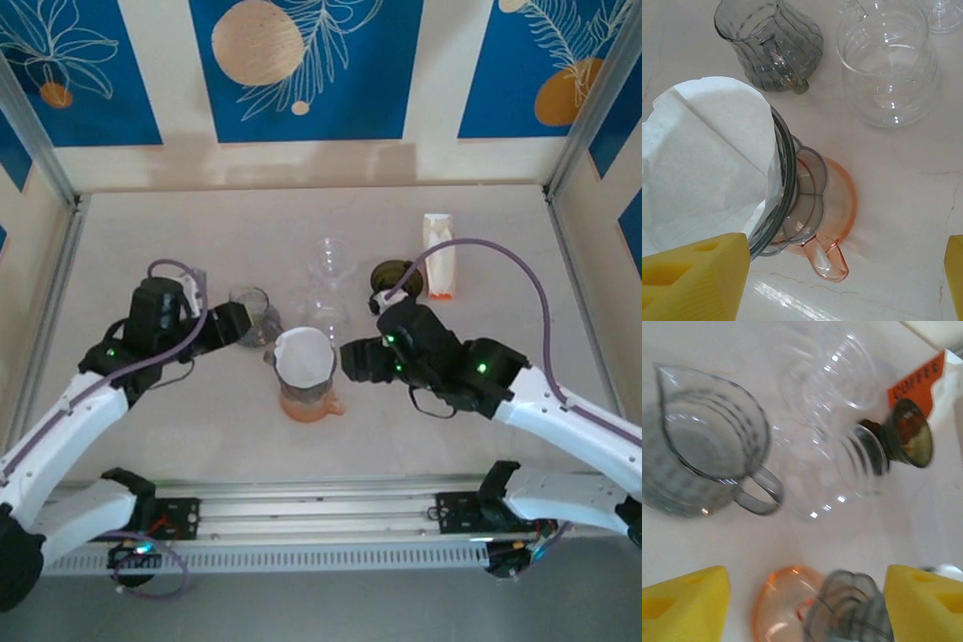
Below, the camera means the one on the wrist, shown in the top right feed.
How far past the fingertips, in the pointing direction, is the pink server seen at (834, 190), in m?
about 0.183 m
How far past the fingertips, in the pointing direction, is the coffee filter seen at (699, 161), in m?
about 0.083 m
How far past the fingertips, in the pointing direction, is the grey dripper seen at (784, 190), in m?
about 0.051 m
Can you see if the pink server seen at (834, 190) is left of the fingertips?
yep
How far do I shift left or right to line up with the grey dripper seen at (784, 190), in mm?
left 32 mm
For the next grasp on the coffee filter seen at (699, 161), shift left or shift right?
left
